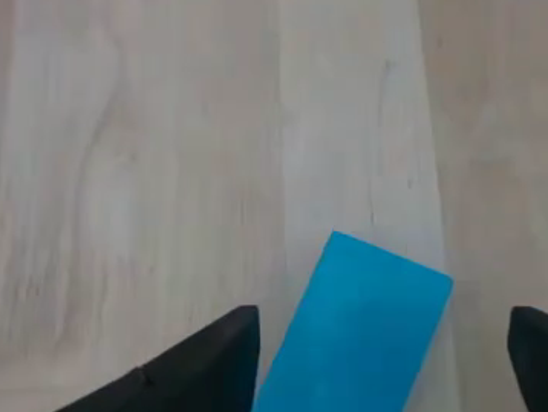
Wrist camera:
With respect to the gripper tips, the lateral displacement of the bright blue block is 11 mm left.
